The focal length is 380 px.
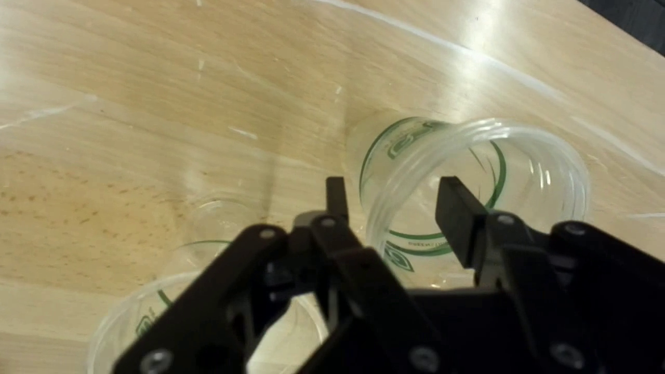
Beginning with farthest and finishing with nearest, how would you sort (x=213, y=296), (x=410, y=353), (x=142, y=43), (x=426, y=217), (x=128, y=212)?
(x=426, y=217)
(x=128, y=212)
(x=142, y=43)
(x=213, y=296)
(x=410, y=353)

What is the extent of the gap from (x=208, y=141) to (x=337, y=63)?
83mm

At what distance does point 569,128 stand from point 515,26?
0.267ft

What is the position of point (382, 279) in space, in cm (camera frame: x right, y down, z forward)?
(1.1, 2.1, 8.8)

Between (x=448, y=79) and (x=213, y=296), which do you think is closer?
(x=213, y=296)

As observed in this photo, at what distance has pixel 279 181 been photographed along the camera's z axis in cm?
22.8

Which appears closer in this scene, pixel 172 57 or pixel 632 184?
pixel 172 57

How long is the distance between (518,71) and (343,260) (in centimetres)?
19.8

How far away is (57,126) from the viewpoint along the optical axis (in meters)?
0.193

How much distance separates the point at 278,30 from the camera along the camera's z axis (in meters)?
0.198

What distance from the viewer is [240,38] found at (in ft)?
0.644

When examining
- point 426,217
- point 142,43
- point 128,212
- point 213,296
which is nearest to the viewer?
point 213,296

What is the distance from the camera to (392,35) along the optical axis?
0.210 metres

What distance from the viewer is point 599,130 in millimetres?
260

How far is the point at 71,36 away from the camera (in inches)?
7.12

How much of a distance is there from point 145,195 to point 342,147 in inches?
4.55

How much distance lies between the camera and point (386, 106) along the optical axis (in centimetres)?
22.4

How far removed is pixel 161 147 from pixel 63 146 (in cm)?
4.7

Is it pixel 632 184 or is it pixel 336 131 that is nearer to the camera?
pixel 336 131

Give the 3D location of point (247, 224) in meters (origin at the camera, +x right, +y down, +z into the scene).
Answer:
(-0.053, 0.022, 0.234)

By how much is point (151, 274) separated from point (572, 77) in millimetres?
291

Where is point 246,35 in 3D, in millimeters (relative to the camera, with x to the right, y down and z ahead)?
(-45, -79, 196)

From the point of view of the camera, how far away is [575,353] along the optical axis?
6.8 centimetres
